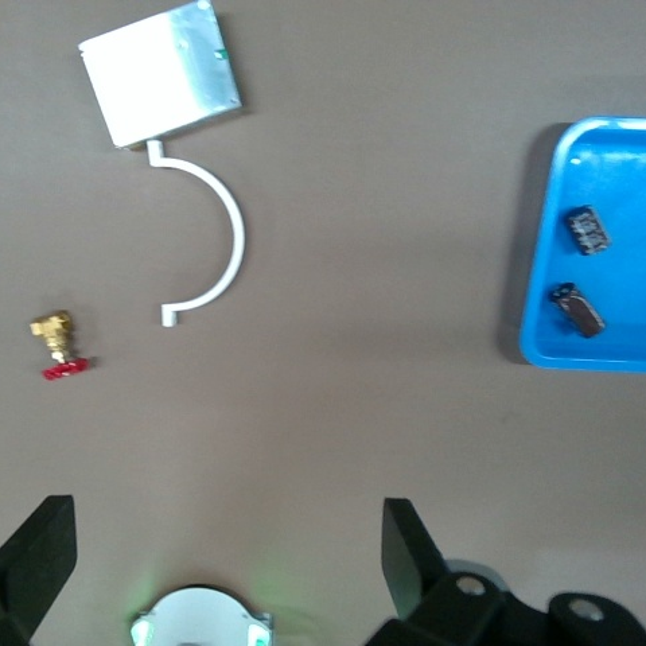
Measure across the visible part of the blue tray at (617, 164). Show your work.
Physical size ≈ 26.6 cm
Edge pixels: (604, 117), (604, 369)
Apparent size = 369 - 117 = 252 px
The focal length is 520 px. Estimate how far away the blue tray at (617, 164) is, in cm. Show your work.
Distance from the camera = focal length · physical size / apparent size = 520 · 26.6 / 252 = 54.9 cm
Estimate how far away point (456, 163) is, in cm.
55.0
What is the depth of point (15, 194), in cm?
56.8
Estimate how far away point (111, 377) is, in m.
0.627
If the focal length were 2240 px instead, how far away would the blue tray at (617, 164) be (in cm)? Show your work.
Distance from the camera = focal length · physical size / apparent size = 2240 · 26.6 / 252 = 236.4 cm
